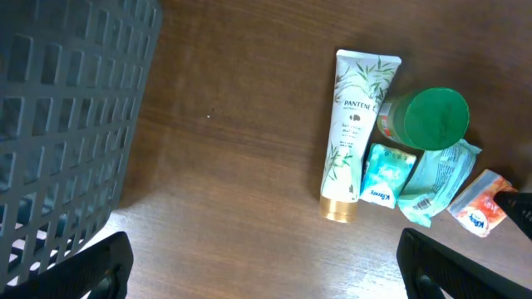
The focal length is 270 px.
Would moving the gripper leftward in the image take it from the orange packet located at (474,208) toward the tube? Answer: yes
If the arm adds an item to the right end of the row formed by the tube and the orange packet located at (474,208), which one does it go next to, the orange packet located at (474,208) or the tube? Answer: the orange packet
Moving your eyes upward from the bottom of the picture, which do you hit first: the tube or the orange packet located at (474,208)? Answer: the orange packet
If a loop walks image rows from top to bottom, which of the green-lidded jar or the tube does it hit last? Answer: the green-lidded jar
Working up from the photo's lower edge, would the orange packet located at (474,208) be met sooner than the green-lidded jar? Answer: yes
